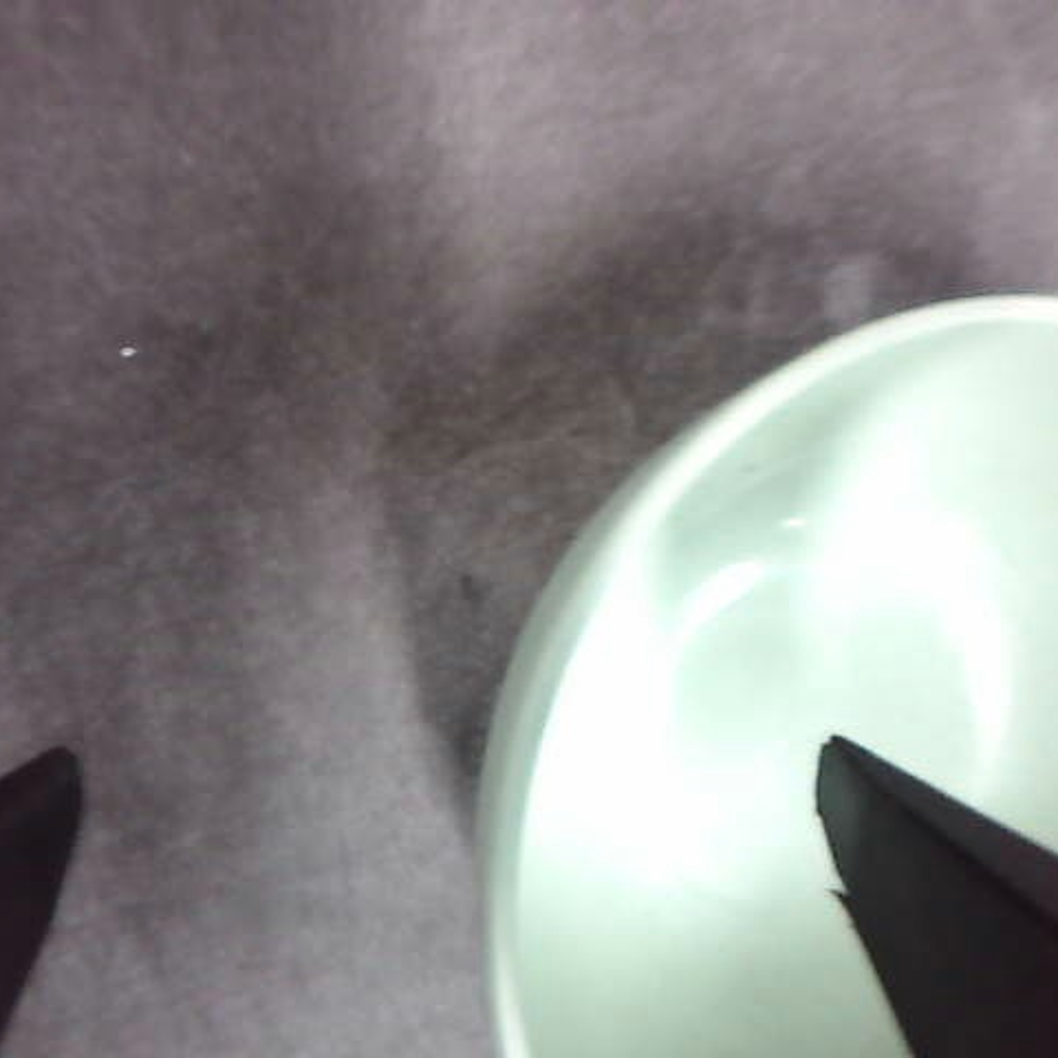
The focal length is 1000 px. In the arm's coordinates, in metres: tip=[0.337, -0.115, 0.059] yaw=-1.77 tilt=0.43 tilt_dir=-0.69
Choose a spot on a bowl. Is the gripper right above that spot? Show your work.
Bowl: at (790, 662)
Going straight down, the gripper lands at: (461, 770)
Offset right in the image ~ 0.067 m
Offset up in the image ~ 0.007 m
Image right, in the arm's axes = (cos(yaw), sin(yaw)) = (cos(-1.77), sin(-1.77)) = (-0.198, -0.980)
Image up, in the arm's axes = (-sin(yaw), cos(yaw)) = (0.980, -0.198)
Move = offset right * image right + offset up * image up = 0.067 * (-0.198, -0.980) + 0.007 * (0.980, -0.198) = (-0.006, -0.067) m
Goal = tip + move = (0.337, -0.115) + (-0.006, -0.067) = (0.331, -0.182) m
Distance to move = sqrt((-0.006)**2 + (-0.067)**2) = 0.067 m
Lined up (within 0.02 m)? 0.067 >= 0.02, so no
